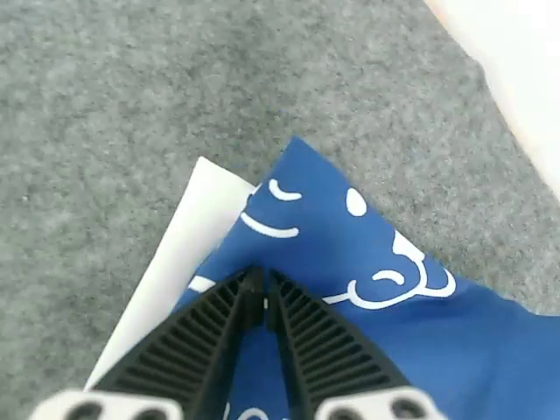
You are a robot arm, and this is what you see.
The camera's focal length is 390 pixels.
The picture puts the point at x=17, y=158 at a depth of 5 inches.
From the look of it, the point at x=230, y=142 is 6 inches from the camera.
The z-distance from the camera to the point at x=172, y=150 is 6 inches.
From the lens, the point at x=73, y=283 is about 5 inches away.
